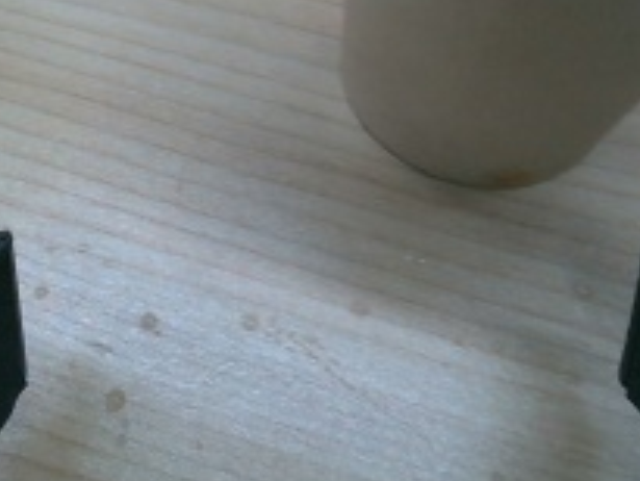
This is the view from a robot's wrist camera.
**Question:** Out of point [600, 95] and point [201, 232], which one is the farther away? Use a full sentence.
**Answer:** Of point [600, 95] and point [201, 232], the more distant from the viewpoint is point [201, 232].

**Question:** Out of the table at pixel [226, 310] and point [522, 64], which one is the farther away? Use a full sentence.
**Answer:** Of the table at pixel [226, 310] and point [522, 64], the more distant from the viewpoint is the table at pixel [226, 310].

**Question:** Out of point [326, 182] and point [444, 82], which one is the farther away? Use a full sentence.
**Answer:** Of point [326, 182] and point [444, 82], the more distant from the viewpoint is point [326, 182].

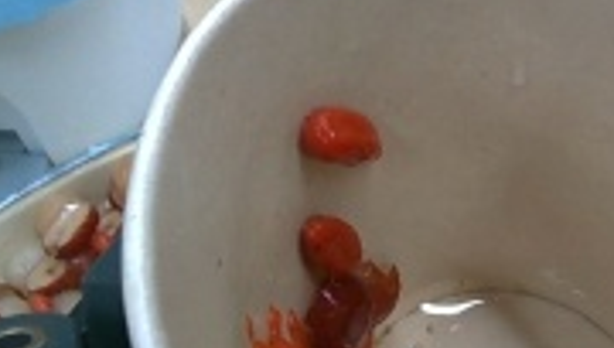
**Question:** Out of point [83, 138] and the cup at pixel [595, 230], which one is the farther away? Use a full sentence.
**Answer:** Of point [83, 138] and the cup at pixel [595, 230], the more distant from the viewpoint is point [83, 138].

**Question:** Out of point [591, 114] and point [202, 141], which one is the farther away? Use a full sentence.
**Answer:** Of point [591, 114] and point [202, 141], the more distant from the viewpoint is point [591, 114].

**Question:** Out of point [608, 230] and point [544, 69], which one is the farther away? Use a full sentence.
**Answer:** Of point [608, 230] and point [544, 69], the more distant from the viewpoint is point [608, 230].

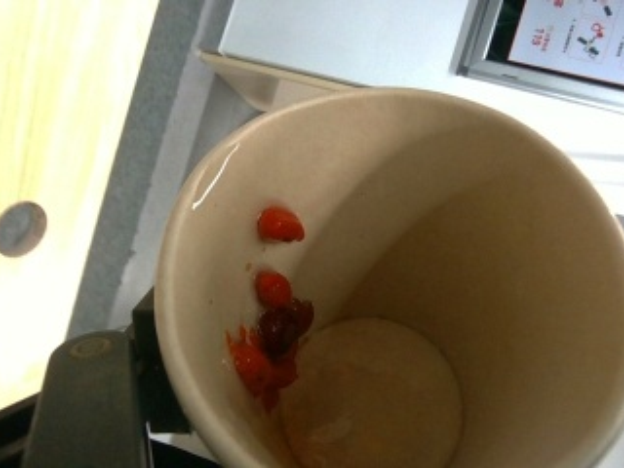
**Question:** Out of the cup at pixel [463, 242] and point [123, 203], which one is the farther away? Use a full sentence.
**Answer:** Of the cup at pixel [463, 242] and point [123, 203], the more distant from the viewpoint is point [123, 203].

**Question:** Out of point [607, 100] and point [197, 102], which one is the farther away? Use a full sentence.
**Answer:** Of point [607, 100] and point [197, 102], the more distant from the viewpoint is point [197, 102].

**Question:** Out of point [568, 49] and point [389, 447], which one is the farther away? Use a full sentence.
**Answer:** Of point [568, 49] and point [389, 447], the more distant from the viewpoint is point [568, 49].

